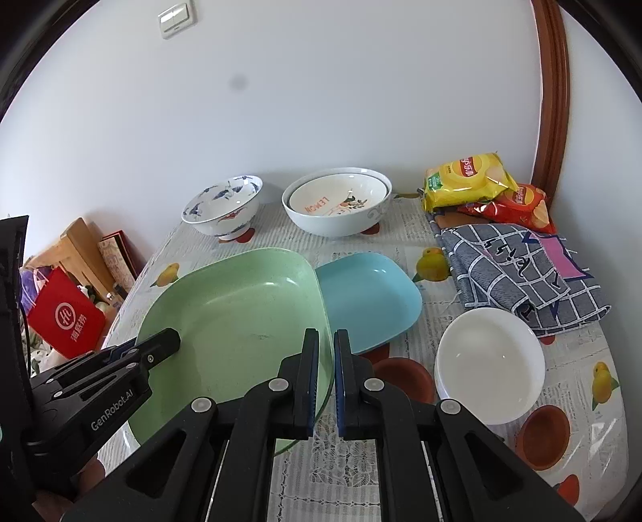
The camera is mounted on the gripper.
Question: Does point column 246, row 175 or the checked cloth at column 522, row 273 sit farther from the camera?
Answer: point column 246, row 175

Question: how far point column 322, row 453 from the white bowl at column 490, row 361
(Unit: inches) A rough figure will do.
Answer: 8 inches

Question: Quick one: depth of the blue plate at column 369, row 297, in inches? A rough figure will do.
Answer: 13 inches

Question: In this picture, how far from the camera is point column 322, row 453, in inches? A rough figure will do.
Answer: 8 inches

